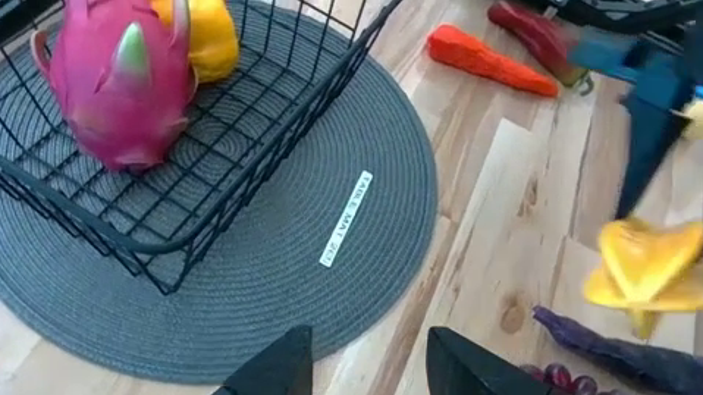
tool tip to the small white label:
27.1cm.
